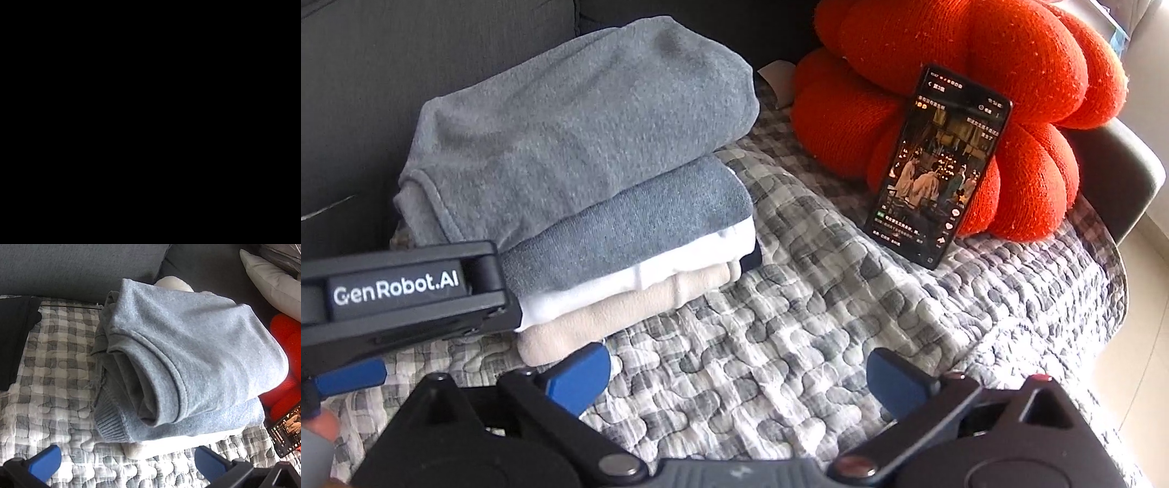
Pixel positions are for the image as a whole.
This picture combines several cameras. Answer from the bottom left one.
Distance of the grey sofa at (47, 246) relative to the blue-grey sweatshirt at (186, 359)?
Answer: About 33 cm.
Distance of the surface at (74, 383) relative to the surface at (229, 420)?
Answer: About 20 cm.
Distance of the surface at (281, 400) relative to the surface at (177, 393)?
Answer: About 34 cm.
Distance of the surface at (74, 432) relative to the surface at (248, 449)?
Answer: About 26 cm.
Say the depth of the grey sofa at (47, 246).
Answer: It's 30 cm away.
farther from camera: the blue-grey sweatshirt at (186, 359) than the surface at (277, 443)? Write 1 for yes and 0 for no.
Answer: 0
